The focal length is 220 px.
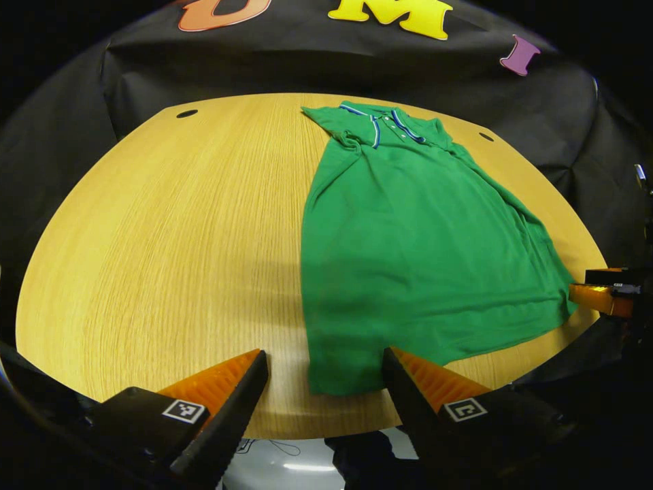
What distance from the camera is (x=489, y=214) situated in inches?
8.57

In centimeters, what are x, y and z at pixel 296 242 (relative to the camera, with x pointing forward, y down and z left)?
(18.6, -0.2, 2.5)

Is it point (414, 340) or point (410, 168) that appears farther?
point (410, 168)

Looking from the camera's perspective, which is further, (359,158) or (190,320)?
(359,158)

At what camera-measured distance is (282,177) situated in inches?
9.28

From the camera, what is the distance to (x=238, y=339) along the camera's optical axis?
13.4 cm

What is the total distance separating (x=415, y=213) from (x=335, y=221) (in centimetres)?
8.5

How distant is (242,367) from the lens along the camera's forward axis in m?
0.098

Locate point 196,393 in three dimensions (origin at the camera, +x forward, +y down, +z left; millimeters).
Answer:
(65, 78, 61)

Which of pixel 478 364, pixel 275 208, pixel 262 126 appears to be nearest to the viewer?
pixel 478 364

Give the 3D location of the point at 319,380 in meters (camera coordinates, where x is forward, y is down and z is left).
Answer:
(0.120, 0.103, 0.005)

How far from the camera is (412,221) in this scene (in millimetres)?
202

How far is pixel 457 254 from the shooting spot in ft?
0.601

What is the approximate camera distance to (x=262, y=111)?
13.81 inches

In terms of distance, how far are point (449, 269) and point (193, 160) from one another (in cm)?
34.6

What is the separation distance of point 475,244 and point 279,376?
227 millimetres

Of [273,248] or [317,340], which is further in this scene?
[273,248]

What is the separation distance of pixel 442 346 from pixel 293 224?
0.573 feet

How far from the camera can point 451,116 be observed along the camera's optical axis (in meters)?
0.502

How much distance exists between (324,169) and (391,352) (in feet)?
0.714

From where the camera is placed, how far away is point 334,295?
15.4 cm

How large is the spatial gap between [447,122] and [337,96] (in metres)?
0.309

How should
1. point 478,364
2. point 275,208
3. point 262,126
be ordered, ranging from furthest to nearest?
point 262,126
point 275,208
point 478,364
